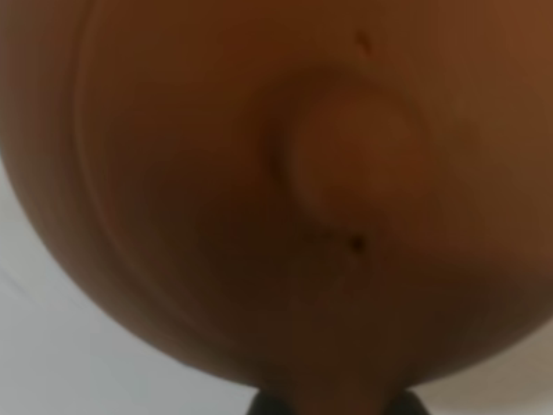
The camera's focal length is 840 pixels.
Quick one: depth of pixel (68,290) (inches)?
The depth is 11.9 in.
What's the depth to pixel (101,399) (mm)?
Roughly 318 mm.
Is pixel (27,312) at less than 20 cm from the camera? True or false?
False.
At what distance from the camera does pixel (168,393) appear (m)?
Roughly 0.319 m.
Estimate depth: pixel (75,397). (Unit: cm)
Depth: 31.9 cm.
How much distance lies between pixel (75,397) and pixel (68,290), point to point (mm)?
roughly 44 mm
